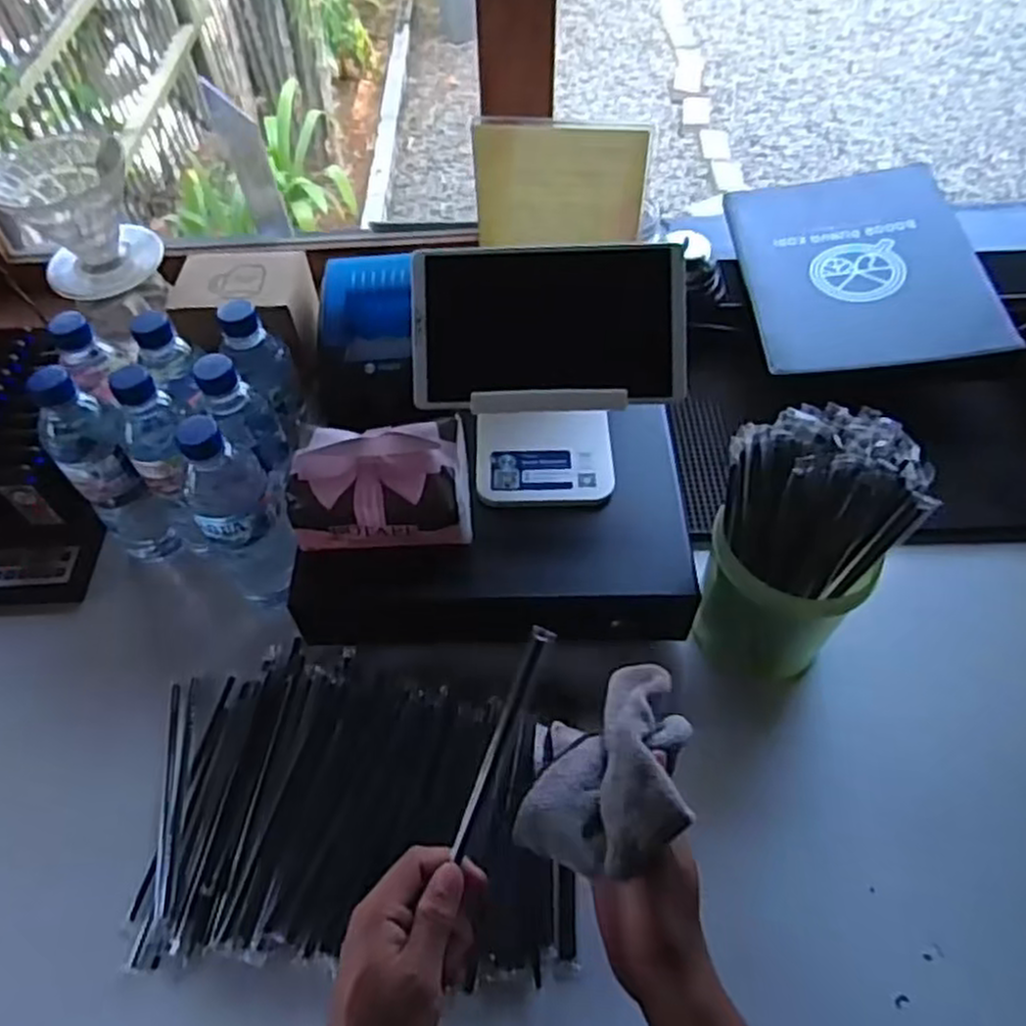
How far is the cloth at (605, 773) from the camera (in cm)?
45.9
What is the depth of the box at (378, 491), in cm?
61.9
